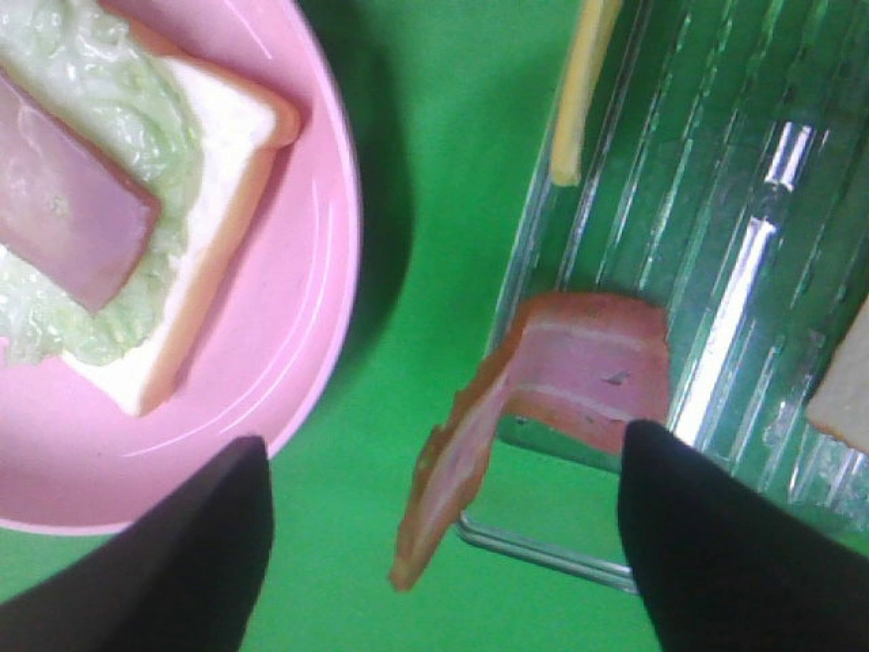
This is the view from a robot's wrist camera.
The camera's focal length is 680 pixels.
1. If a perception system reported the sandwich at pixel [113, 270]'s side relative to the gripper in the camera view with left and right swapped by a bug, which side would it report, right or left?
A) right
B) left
A
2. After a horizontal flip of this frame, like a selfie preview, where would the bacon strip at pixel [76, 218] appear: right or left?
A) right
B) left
A
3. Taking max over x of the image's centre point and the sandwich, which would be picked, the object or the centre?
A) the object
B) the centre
B
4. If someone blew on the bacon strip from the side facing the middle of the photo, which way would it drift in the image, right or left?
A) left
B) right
A
